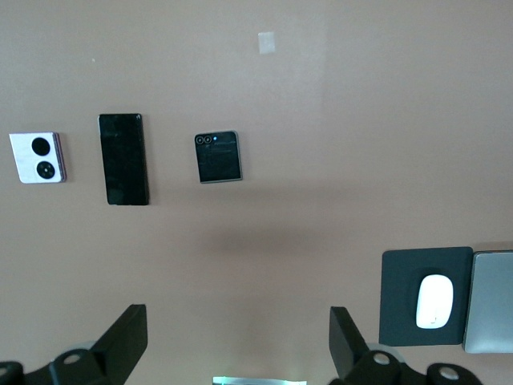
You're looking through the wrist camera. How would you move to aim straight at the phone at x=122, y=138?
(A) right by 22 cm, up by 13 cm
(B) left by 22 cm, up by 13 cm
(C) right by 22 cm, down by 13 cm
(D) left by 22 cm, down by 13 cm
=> B
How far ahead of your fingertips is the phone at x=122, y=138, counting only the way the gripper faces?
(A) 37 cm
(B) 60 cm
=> A
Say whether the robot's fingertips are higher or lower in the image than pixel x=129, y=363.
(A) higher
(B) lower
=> A
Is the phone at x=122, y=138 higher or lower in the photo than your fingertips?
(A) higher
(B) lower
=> A
